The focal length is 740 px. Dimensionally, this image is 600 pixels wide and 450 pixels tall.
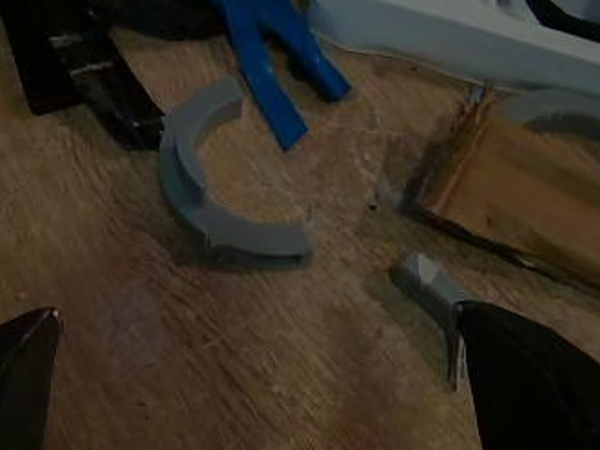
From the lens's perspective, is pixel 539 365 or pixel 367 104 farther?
pixel 367 104

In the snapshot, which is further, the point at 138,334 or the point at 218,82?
the point at 218,82

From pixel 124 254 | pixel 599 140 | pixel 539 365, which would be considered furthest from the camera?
pixel 599 140

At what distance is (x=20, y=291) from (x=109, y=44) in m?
0.089

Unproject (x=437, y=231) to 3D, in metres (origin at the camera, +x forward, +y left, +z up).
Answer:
(0.217, -0.039, -0.002)

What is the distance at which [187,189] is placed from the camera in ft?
0.664

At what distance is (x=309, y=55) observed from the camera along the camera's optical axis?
9.56 inches

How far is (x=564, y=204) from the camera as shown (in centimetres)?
21.2

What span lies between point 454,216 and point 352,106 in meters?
0.056

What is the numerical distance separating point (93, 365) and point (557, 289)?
12.6 cm

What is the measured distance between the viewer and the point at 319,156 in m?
0.227

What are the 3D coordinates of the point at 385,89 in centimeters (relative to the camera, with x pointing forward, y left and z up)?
(24.5, -2.7, 4.4)

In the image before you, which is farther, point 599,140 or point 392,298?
point 599,140

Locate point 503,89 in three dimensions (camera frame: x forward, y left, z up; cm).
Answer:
(24.8, -6.5, 4.4)

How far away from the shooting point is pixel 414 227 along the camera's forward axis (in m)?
0.216

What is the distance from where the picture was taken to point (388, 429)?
18.3cm

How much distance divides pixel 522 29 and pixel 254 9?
0.281 ft

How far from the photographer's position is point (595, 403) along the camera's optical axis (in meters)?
0.082

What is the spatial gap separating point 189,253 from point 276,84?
0.067 meters

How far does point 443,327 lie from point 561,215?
0.046m

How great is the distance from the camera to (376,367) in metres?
0.192

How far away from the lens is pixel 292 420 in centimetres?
18.2

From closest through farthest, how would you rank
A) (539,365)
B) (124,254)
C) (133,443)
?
(539,365), (133,443), (124,254)
